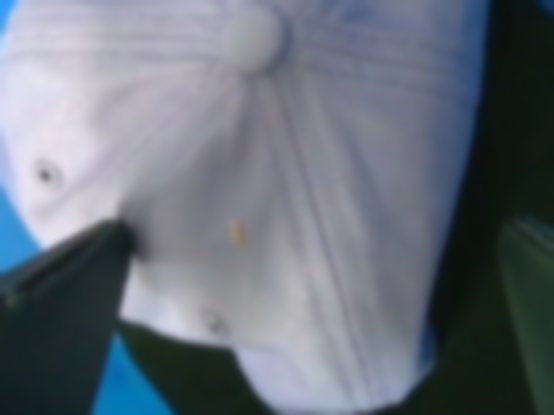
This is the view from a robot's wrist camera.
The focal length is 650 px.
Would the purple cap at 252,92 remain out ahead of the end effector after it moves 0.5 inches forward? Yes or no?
Yes.
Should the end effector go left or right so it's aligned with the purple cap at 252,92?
Pretty sure it's left.
